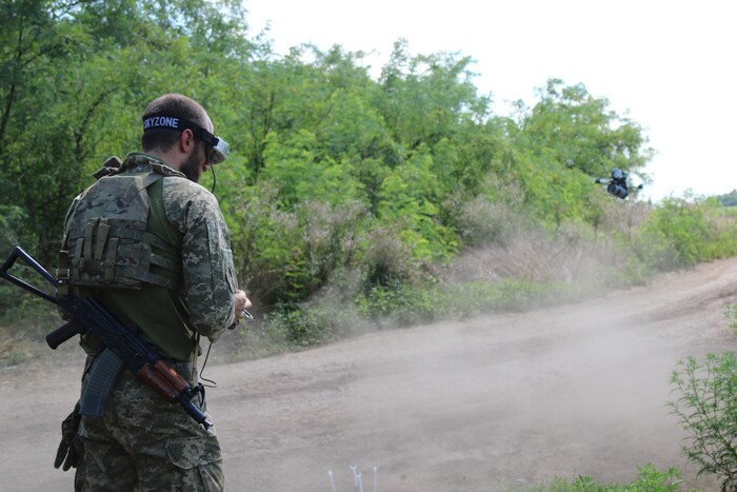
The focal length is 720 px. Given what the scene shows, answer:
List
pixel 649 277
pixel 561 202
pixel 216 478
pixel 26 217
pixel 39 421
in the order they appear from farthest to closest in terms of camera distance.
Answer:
1. pixel 561 202
2. pixel 649 277
3. pixel 26 217
4. pixel 39 421
5. pixel 216 478

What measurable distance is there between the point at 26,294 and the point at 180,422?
807cm

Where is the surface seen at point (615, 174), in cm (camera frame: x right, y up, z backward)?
(275, 80, -808)

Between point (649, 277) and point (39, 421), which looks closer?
point (39, 421)

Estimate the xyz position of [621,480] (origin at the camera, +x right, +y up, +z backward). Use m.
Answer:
(1.90, -1.76, -5.43)

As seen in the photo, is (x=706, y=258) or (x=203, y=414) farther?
(x=706, y=258)

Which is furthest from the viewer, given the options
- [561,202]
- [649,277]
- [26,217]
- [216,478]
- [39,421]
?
[561,202]

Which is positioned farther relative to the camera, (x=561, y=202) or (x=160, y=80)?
(x=561, y=202)

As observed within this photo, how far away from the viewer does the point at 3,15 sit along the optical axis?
9969 millimetres

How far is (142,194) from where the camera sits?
295 cm

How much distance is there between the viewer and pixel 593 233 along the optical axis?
16.0 m

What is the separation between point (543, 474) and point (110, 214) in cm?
393

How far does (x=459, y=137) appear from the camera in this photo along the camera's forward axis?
17.0 metres

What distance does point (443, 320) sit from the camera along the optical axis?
431 inches

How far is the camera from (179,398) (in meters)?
2.92

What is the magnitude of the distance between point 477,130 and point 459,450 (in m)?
12.3

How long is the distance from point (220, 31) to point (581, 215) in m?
10.5

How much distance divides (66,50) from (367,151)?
21.6ft

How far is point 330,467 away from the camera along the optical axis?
5598 millimetres

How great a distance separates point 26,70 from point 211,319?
29.2 feet

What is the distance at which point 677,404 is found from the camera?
6.47 meters

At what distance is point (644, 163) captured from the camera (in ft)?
73.4

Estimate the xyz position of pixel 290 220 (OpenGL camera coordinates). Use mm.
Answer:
(-1207, 389, -11156)
